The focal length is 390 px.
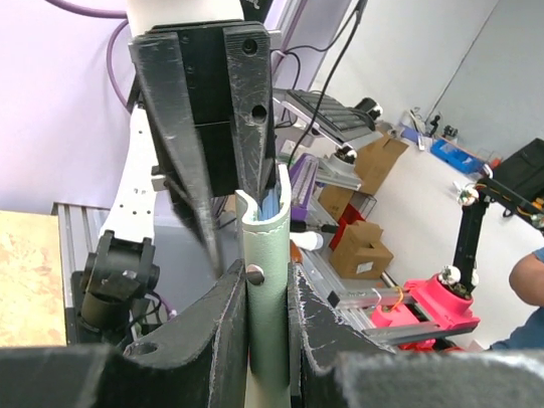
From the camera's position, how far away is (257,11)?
26.7cm

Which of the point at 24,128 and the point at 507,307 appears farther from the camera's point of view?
the point at 507,307

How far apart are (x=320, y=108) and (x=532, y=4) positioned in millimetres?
2684

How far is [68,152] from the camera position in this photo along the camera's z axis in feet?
2.335

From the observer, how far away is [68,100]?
2.186 ft

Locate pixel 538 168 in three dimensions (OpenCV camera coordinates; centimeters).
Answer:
(160.4, -21.5, 226.5)

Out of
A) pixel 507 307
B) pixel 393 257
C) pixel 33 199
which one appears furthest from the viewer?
pixel 393 257

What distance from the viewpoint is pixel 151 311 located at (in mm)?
617

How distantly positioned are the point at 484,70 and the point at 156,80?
10.322 feet

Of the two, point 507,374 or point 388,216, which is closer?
point 507,374

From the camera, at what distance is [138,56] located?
0.607ft

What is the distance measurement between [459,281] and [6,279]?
3.029ft

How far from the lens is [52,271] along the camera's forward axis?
617 mm

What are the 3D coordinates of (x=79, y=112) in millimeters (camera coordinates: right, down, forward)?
(-329, -158, 684)

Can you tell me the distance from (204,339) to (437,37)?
10.183ft

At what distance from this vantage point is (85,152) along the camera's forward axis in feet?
2.382

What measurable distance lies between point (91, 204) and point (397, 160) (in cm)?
256.8

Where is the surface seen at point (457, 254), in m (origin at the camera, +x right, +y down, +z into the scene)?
(0.462, 0.127, 0.954)

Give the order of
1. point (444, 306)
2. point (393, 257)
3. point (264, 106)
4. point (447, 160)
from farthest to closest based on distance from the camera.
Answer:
point (393, 257) → point (447, 160) → point (444, 306) → point (264, 106)

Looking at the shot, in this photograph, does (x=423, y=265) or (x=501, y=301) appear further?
(x=423, y=265)

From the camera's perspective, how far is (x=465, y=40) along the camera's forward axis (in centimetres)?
280.4

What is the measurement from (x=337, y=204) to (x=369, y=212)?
0.603 m

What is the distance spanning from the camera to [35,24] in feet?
1.929
